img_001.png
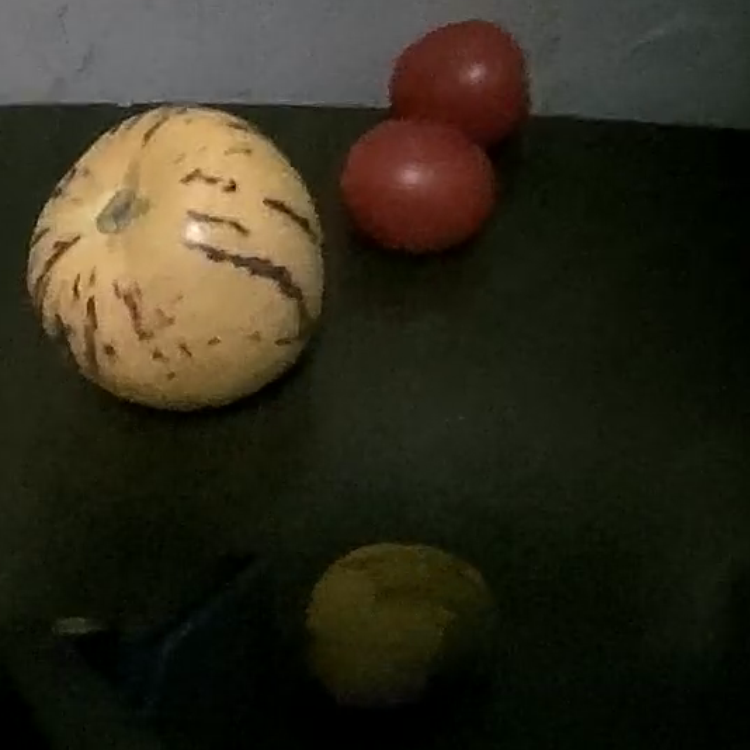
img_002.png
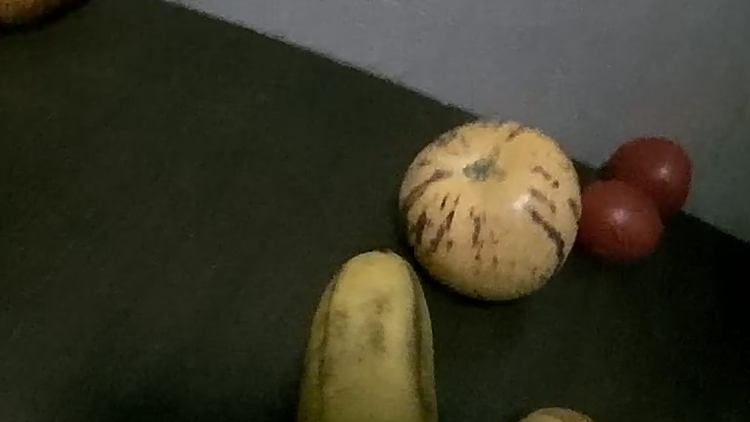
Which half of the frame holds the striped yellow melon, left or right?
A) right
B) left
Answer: A) right
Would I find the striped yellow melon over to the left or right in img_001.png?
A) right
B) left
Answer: B) left
